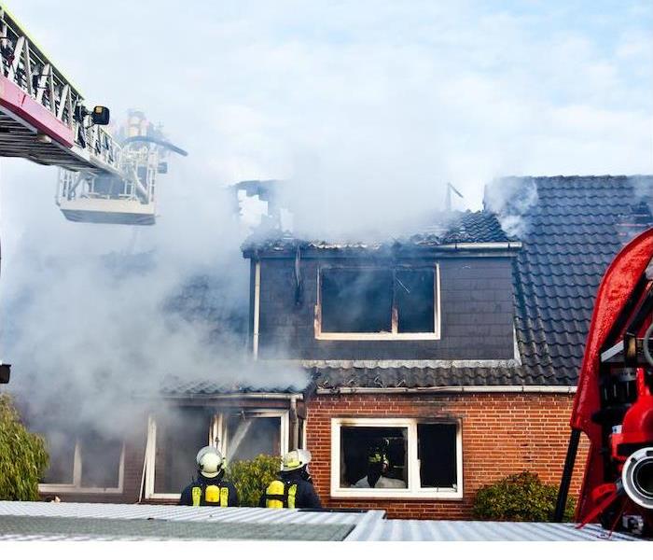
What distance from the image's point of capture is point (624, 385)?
17.3ft

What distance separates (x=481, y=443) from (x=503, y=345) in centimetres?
169

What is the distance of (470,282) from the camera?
13859mm

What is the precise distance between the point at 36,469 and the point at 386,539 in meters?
8.09

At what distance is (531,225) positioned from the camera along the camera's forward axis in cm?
1596

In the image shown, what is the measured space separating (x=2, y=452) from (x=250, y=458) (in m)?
3.96

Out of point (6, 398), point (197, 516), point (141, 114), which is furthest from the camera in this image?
point (141, 114)

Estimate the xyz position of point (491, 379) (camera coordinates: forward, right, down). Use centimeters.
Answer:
(1292, 241, 145)

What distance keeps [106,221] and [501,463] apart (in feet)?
21.8

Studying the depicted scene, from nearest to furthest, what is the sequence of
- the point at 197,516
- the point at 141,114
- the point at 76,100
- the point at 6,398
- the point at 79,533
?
the point at 79,533 < the point at 197,516 < the point at 76,100 < the point at 6,398 < the point at 141,114

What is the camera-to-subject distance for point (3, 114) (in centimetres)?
734

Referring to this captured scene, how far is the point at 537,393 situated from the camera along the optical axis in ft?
41.8

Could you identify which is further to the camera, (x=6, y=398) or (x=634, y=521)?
(x=6, y=398)

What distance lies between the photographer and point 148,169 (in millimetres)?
12875

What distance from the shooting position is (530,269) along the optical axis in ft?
49.7

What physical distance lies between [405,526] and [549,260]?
1088cm

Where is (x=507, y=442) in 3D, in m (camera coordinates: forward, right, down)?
(12.71, 2.61, 2.34)

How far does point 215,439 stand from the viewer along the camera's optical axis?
12586 millimetres

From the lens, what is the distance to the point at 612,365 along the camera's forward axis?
18.3ft

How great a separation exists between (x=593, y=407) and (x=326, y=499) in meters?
7.56

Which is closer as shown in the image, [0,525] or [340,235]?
[0,525]

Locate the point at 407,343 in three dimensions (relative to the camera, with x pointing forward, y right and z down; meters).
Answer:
(13.66, 1.25, 0.97)

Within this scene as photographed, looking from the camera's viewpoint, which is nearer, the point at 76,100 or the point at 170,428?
the point at 76,100
